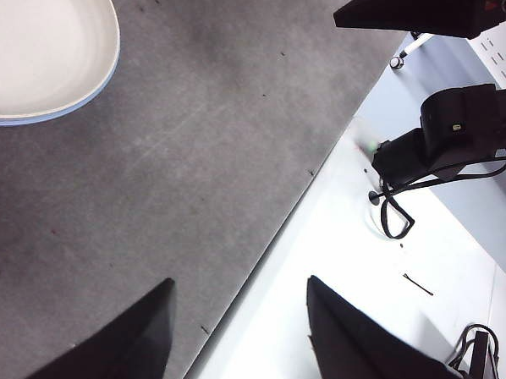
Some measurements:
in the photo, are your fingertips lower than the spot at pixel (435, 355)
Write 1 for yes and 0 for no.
0.

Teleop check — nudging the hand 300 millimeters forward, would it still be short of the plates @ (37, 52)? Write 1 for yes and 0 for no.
0

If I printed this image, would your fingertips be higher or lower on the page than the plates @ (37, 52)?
The fingertips are lower in the image.

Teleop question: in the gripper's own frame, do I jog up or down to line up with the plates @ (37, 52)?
Go up.

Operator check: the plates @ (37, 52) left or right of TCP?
Pretty sure it's left.

